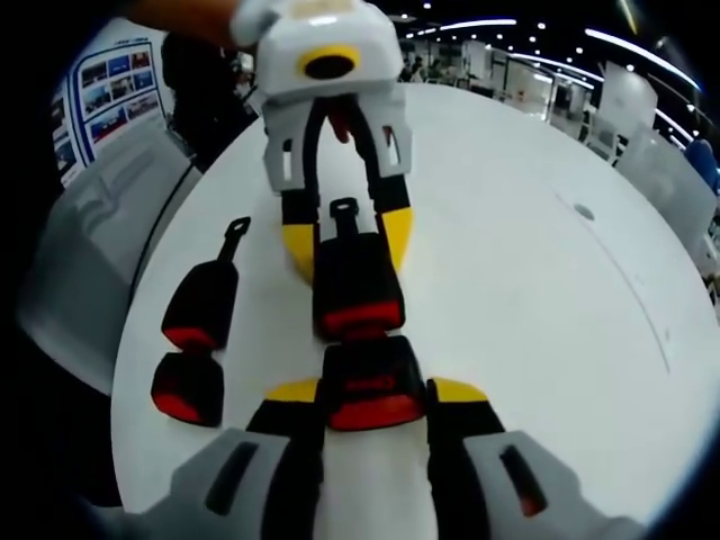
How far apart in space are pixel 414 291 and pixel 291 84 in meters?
0.152

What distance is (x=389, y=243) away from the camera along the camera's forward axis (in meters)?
0.156

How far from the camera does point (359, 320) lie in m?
0.125

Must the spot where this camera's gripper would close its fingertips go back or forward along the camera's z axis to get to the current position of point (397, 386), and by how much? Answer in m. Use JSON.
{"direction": "back", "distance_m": 0.025}

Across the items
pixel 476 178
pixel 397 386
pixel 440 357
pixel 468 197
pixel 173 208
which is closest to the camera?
pixel 397 386

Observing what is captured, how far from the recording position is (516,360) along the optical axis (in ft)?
0.412

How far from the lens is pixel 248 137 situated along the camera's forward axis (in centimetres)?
50.3

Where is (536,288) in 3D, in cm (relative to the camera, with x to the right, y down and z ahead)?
(13.6, 1.1, 15.9)

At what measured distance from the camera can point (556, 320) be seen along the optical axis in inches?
5.48

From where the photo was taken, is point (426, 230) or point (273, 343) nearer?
point (273, 343)

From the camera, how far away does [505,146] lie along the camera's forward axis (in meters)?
0.367

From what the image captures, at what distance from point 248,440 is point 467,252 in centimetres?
19.3

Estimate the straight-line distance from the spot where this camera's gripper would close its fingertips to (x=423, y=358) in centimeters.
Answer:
3.2

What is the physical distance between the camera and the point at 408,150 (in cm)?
13.6

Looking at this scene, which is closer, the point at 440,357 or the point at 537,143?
the point at 440,357

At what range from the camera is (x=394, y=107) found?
122mm

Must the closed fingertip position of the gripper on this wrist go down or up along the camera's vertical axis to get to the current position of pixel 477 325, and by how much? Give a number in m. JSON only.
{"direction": "up", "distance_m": 0.028}

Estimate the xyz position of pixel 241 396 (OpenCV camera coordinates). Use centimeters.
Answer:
(-8.2, 7.7, 12.1)

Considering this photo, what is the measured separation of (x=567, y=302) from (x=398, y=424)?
168 millimetres

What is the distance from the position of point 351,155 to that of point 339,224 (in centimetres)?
18.2

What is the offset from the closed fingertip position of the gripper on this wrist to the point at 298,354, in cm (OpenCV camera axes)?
(-4.9, -1.1, 1.4)

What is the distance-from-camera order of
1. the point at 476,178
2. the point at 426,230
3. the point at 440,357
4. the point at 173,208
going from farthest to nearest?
the point at 173,208 > the point at 476,178 > the point at 426,230 > the point at 440,357

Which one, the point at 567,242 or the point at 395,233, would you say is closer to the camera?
the point at 395,233

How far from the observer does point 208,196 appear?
0.298 metres

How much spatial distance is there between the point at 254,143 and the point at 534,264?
58.6 cm

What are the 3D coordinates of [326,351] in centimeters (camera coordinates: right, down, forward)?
(-2.3, 4.1, 12.1)

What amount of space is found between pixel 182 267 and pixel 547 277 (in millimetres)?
360
